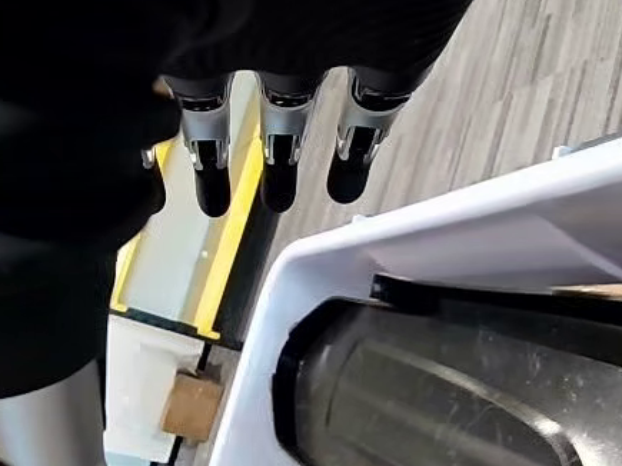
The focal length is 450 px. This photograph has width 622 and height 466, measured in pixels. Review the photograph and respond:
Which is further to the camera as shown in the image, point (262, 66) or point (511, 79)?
point (511, 79)

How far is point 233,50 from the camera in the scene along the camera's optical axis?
3.16 inches

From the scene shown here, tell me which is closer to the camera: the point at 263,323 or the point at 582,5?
the point at 263,323

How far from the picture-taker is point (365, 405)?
27.4cm

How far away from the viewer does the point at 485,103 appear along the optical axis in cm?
101.0

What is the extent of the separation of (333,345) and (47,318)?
282 mm

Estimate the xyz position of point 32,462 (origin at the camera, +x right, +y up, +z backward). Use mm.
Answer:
(-43, -35, -62)

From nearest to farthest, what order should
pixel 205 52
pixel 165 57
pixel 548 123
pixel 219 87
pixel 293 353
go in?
pixel 165 57
pixel 205 52
pixel 219 87
pixel 293 353
pixel 548 123

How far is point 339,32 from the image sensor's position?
8.0 centimetres

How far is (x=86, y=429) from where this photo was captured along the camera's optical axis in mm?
67

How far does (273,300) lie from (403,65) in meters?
0.328

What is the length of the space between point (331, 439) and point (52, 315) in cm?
26.4

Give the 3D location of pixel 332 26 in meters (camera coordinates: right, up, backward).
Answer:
(0.003, 0.033, -0.078)

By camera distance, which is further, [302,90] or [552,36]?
[552,36]

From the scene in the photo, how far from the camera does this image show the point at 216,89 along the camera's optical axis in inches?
4.98

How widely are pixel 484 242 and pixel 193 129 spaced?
0.158m

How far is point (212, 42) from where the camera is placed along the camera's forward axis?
0.072 meters

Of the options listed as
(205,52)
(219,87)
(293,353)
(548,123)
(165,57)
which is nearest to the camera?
(165,57)

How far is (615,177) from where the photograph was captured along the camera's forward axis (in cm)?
17.2

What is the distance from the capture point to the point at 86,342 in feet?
0.203

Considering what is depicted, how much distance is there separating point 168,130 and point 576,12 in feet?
3.392

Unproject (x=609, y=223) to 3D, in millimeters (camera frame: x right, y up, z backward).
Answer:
(113, 2, -190)

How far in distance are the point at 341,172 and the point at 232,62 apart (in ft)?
0.295
